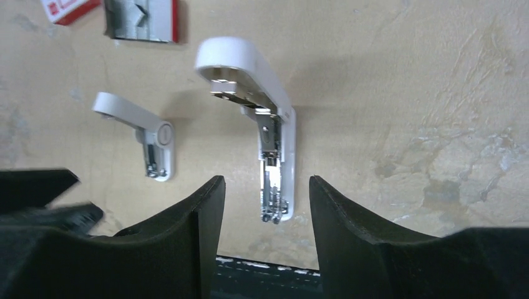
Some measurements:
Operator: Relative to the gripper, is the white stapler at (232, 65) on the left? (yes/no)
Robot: Yes
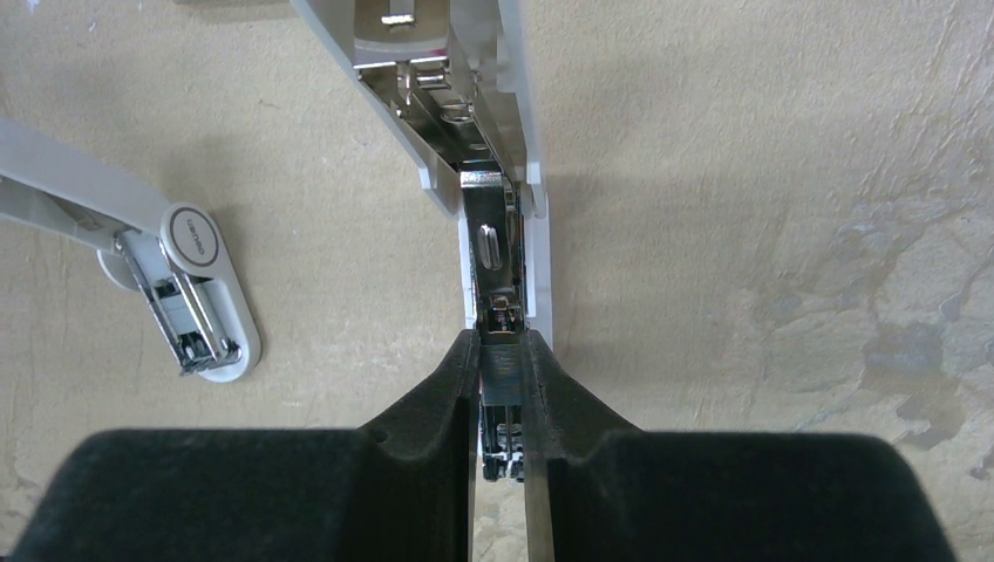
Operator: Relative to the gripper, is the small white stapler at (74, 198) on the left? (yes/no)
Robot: Yes
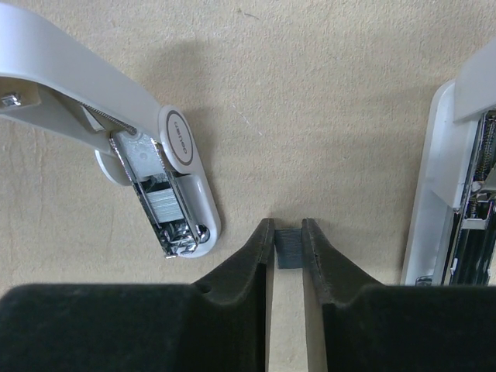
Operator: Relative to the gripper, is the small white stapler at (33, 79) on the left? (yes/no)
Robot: Yes
